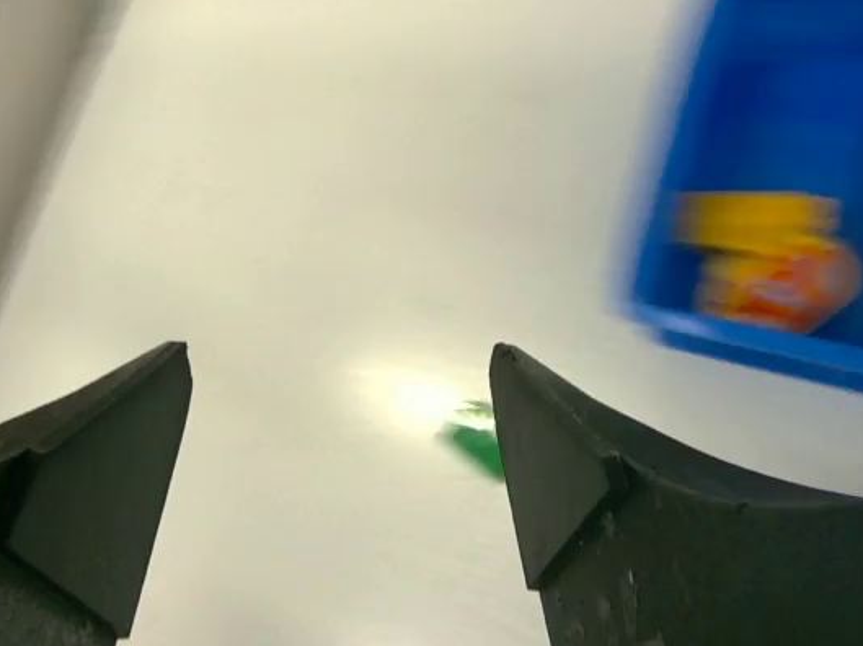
The side-to-side move that centers the gripper on the blue tray seen at (775, 116) is 245 millimetres right.
For the fingertips to be even with the blue tray seen at (775, 116), the arm must advance 230 millimetres.
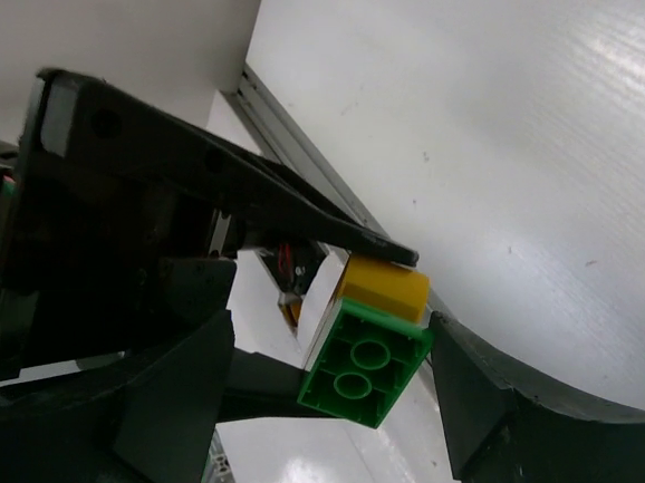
The side-to-side move that centers the gripper on the green lego seen at (373, 350) is 15 millimetres right.
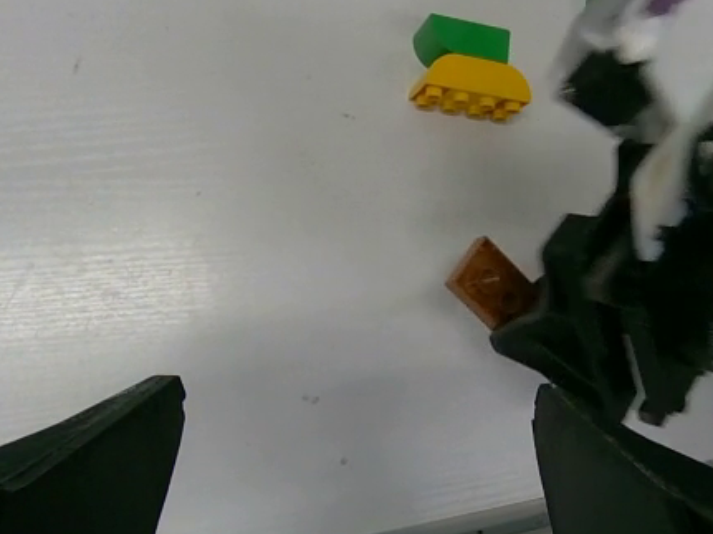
The side-to-side move that centers the gripper on the green curved brick seen at (444, 35) is 38 millimetres right.
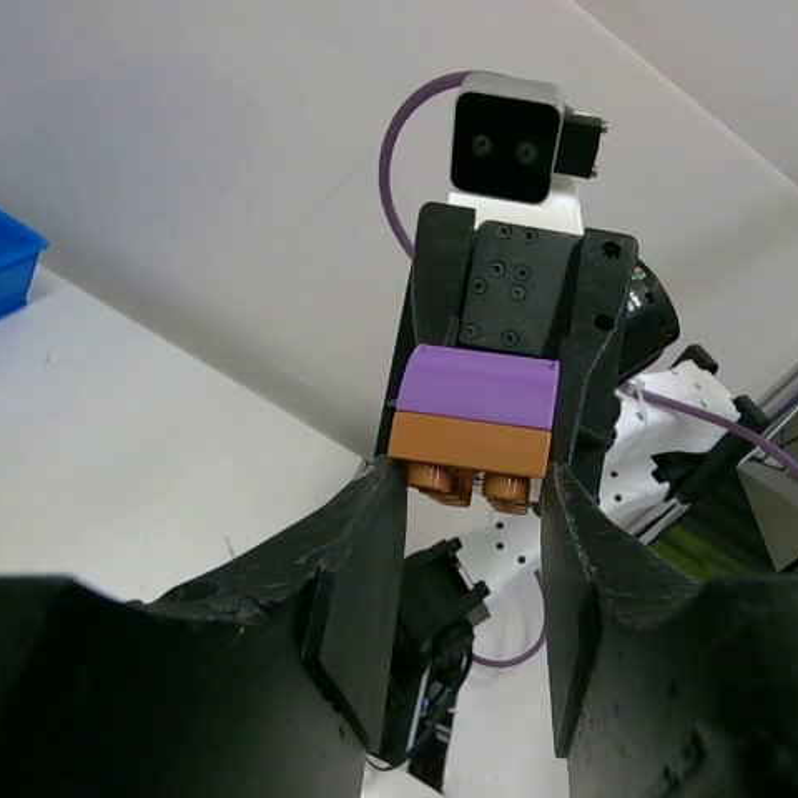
The side-to-side move that centers the gripper on the purple-topped brick seen at (456, 383) is 3 millimetres left.
